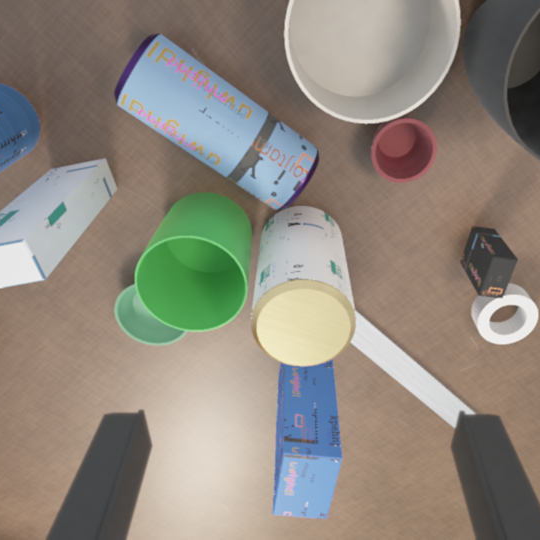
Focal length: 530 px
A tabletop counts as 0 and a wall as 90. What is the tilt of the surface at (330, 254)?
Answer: 90°.
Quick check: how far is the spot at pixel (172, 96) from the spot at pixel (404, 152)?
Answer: 17cm.
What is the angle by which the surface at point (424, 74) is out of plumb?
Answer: 0°.
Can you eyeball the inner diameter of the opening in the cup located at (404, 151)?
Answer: 4cm.
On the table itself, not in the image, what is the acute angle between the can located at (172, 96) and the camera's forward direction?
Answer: 59°.
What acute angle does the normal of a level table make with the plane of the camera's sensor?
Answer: 60°.
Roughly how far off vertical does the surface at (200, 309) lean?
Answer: 1°.
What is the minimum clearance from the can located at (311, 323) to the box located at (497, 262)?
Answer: 10cm.
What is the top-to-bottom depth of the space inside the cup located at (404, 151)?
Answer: 3cm.
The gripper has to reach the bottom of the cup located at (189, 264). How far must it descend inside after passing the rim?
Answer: 8cm.
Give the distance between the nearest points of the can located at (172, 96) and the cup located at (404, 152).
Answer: 4cm.
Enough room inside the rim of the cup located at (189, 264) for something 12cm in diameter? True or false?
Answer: False.
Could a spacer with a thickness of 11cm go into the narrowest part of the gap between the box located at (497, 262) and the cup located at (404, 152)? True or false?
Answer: False.
